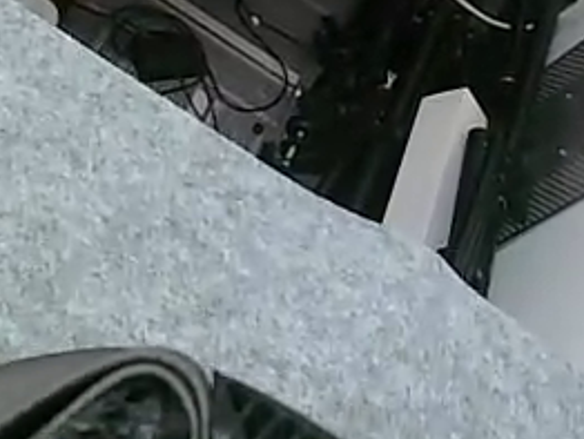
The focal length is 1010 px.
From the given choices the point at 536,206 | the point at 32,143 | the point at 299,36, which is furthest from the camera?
the point at 299,36

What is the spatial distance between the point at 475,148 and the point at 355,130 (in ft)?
0.44

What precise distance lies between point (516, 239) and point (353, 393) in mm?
719

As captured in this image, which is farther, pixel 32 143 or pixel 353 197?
pixel 353 197

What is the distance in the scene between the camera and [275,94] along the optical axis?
1.17 m

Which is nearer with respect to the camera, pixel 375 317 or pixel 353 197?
pixel 375 317

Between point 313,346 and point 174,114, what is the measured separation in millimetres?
93

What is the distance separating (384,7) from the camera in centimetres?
123.0

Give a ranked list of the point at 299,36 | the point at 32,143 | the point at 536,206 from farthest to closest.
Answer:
1. the point at 299,36
2. the point at 536,206
3. the point at 32,143

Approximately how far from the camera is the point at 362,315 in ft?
1.15

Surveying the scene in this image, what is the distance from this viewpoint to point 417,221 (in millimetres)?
997

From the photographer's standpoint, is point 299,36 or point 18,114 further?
point 299,36

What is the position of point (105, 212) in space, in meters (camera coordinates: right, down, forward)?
(-0.060, -0.002, 0.325)

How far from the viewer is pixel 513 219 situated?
103.9cm

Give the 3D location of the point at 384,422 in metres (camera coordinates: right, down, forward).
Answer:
(0.031, 0.068, 0.340)

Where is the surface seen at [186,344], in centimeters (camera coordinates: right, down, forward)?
(-3.4, 4.0, 32.0)

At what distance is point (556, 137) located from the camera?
1043 millimetres

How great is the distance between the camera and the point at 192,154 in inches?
13.62

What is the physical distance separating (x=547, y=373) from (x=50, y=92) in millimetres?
203

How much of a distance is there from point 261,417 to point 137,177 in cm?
22.3

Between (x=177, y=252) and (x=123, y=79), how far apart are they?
64 millimetres

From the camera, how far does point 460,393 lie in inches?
14.05

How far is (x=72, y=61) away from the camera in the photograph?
1.115 ft
